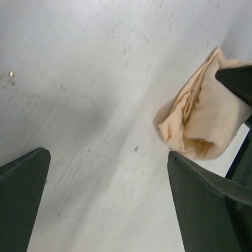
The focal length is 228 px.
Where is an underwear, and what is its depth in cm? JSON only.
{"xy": [203, 121], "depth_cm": 20.2}
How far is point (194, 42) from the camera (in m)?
0.218
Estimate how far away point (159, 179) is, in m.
0.248
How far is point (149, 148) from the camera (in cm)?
22.2
